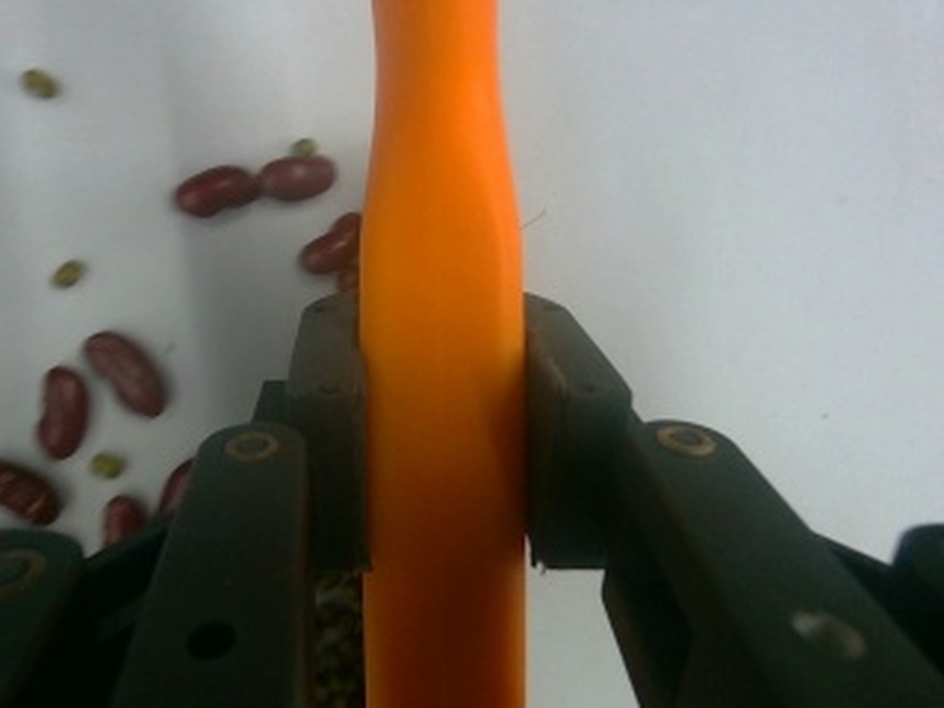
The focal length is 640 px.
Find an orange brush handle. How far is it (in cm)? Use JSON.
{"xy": [441, 258], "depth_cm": 7.1}
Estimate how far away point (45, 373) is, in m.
0.113
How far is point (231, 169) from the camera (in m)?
0.123
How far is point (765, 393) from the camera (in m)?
0.199
